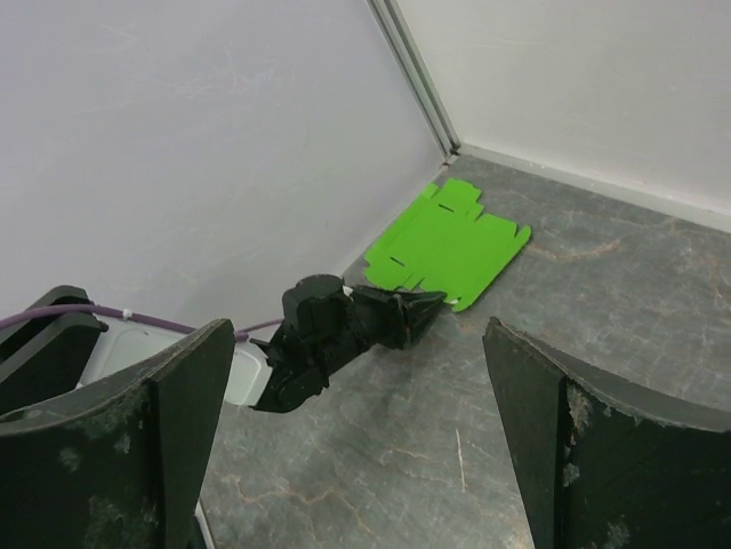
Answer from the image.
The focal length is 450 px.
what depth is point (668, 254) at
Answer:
The distance between the lens and point (668, 254) is 20.3 inches.
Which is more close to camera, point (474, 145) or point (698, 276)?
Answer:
In the depth comparison of point (474, 145) and point (698, 276), the closer one is point (698, 276).
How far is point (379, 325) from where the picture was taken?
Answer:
In this image, the depth of point (379, 325) is roughly 22.7 inches.
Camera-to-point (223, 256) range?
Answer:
Relative to the camera, point (223, 256) sits at a depth of 28.9 inches.
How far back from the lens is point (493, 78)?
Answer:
The depth of point (493, 78) is 25.3 inches.
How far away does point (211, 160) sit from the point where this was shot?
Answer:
From the lens, point (211, 160) is about 26.1 inches away.
